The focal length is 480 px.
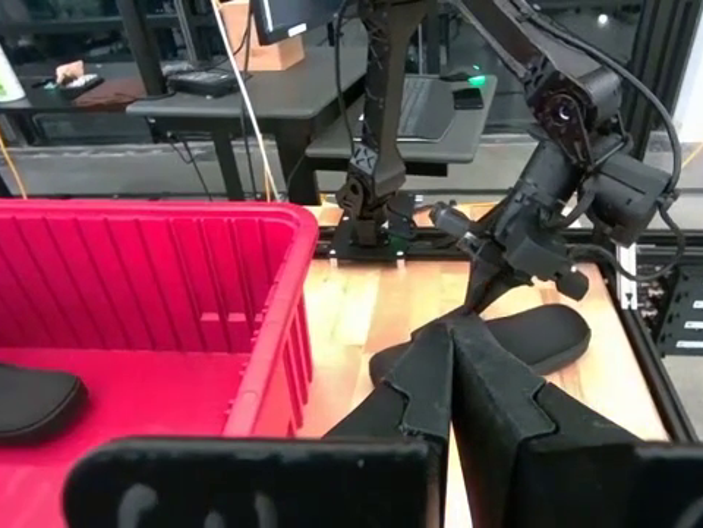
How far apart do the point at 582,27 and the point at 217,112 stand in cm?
292.2

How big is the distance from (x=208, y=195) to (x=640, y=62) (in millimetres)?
2696

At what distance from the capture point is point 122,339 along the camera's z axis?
62.2 centimetres

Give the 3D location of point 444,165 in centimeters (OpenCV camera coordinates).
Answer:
(19.7, -20.8, 98.7)

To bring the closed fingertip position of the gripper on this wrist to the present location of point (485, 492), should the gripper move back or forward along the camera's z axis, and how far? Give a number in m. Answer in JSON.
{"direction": "back", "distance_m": 0.041}

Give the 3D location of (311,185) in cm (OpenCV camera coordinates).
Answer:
(-9.2, -18.4, 113.1)

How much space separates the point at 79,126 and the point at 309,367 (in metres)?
3.837

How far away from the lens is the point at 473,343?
0.091m

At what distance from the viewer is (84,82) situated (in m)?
2.212

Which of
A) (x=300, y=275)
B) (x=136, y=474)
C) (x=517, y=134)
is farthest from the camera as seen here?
(x=517, y=134)

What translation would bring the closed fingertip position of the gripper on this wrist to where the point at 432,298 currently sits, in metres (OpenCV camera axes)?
(0.100, 0.030, 0.579)

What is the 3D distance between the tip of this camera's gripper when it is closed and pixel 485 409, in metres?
0.040

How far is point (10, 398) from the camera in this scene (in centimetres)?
53.7

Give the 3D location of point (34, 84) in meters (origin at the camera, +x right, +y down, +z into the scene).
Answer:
(-1.413, -0.803, 2.251)

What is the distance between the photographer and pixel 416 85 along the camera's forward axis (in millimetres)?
1328

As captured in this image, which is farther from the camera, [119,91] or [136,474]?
[119,91]

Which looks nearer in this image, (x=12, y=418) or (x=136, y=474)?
(x=136, y=474)

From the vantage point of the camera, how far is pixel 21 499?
0.473 meters

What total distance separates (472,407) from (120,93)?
235.5cm

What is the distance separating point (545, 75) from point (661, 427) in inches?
14.97

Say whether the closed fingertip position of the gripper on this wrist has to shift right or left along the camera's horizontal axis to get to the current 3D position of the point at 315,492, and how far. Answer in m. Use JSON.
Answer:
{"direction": "left", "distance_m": 0.023}

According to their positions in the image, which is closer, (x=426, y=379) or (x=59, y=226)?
(x=426, y=379)

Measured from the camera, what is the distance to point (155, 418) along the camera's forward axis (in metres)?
0.541

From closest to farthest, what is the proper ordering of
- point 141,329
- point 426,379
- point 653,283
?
point 426,379 < point 141,329 < point 653,283

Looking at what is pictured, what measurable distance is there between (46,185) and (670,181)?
3751mm

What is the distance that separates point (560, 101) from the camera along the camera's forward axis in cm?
41.5

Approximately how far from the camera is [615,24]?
2.980 m
